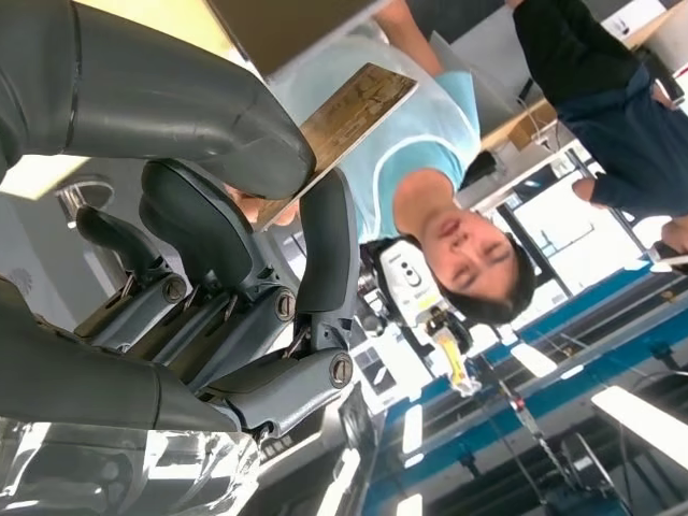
- How far off is point (658, 145) from whoever took this picture?
- 172.2cm.
- How far off is point (409, 56) from whoever took this picture?
- 92.9cm.
- How far off is point (599, 142) from whoever took this picture?
- 182.2cm.
- How far off is point (474, 238) from whoever took this picture?
- 82.7cm.
